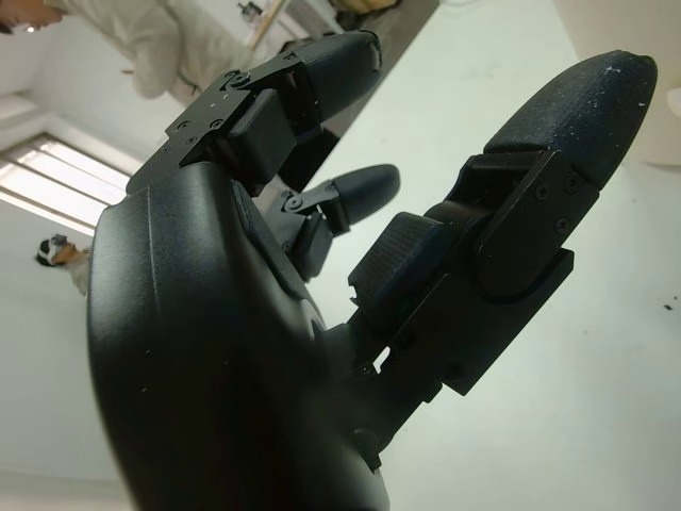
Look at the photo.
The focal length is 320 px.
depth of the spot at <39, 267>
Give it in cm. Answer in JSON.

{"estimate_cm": 239.1}

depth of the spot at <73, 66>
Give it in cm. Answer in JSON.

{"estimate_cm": 287.3}

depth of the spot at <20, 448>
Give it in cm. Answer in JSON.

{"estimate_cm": 181.6}

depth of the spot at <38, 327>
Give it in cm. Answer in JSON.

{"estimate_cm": 217.4}

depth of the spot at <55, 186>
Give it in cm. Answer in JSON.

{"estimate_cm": 296.8}

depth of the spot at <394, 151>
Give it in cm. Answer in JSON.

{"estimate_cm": 37.1}

